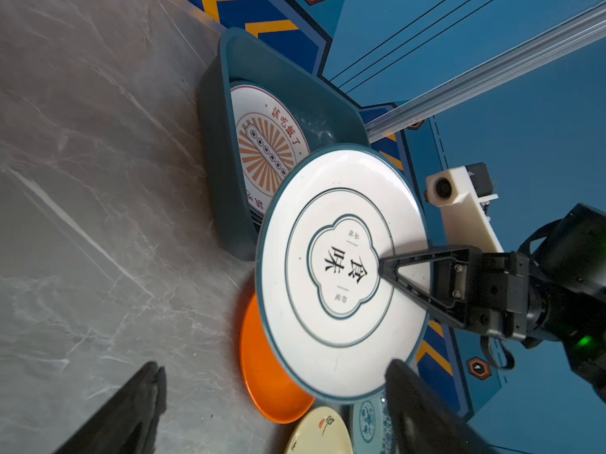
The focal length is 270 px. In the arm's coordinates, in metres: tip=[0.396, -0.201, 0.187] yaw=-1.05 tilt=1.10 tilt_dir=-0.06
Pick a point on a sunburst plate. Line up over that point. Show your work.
Sunburst plate: at (265, 146)
Going straight down, the gripper lands at: (101, 358)
Gap right in the image ≈ 0.136 m
Gap up in the image ≈ 0.231 m
Image right, in the arm's axes = (cos(yaw), sin(yaw)) = (cos(-1.05), sin(-1.05)) = (0.498, -0.867)
Image up, in the arm's axes = (-sin(yaw), cos(yaw)) = (0.867, 0.498)
Move = gap right · image right + gap up · image up = 0.136 · (0.498, -0.867) + 0.231 · (0.867, 0.498) = (0.268, -0.003) m
New position = tip + move = (0.396, -0.201) + (0.268, -0.003) = (0.664, -0.204) m
Length of the move = √(0.268² + (-0.003)²) = 0.268 m
Lined up already (within 0.02 m)? 0.268 ≥ 0.02, so no
